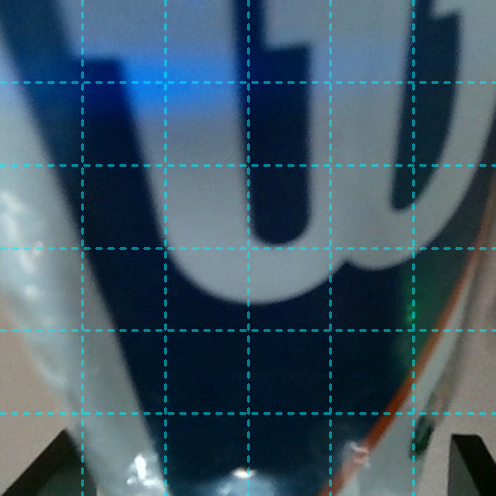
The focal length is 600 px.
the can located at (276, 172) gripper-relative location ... Right by 4 millimeters, up by 79 millimeters, back by 38 millimeters.
